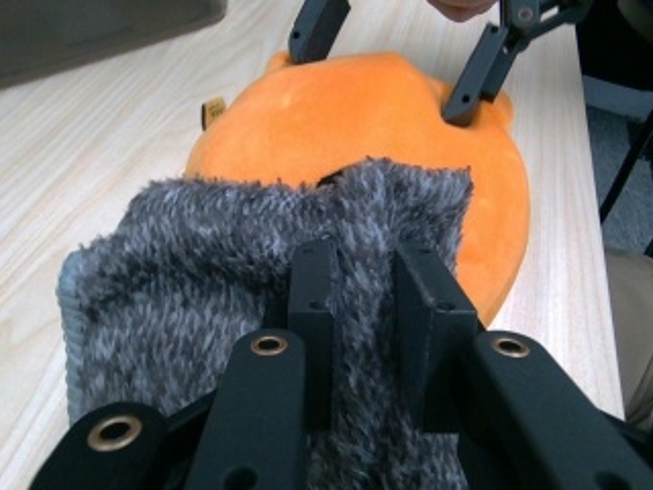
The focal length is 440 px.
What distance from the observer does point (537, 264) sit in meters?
0.222

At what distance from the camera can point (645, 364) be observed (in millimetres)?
312

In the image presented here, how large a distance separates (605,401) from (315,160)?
0.508 feet

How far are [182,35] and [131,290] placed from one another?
0.963ft

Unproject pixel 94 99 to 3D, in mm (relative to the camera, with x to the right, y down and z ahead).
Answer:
(-148, -93, 280)

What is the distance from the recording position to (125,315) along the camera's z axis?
97 mm

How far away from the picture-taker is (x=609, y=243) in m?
1.085

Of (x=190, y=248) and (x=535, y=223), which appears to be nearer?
(x=190, y=248)

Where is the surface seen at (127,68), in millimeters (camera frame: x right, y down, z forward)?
(-137, -121, 302)

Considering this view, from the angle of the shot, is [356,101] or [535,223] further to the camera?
[535,223]

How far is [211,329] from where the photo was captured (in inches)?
3.81

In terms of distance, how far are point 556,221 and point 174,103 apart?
0.784 ft

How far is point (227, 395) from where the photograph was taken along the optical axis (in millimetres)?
60

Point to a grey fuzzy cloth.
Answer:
(227, 276)

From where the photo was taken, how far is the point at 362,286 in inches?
3.70

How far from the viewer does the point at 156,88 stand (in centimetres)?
29.1

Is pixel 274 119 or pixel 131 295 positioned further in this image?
pixel 274 119

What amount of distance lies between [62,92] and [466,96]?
0.837ft
